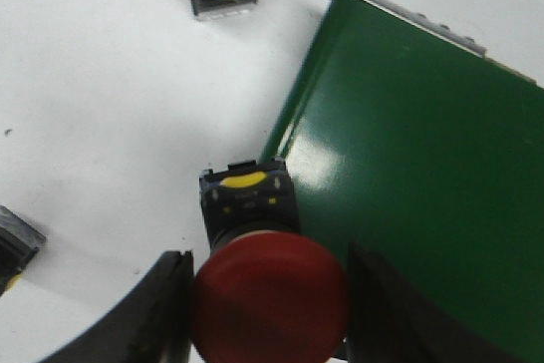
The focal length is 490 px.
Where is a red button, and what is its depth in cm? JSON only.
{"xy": [270, 294], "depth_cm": 11.0}
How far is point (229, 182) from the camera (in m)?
0.157
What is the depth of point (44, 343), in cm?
30.0
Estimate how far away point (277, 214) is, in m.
0.160
